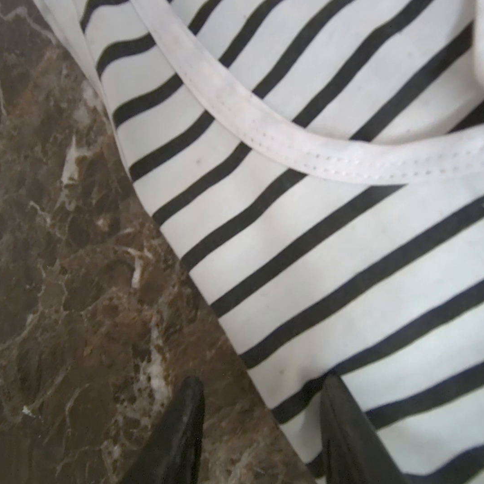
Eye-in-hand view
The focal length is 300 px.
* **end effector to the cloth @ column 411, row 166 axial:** 0.8 in
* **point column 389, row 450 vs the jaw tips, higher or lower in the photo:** Lower
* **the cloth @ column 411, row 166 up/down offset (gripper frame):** Up 2.4 in
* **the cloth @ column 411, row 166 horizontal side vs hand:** Right
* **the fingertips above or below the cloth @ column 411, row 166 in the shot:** Below
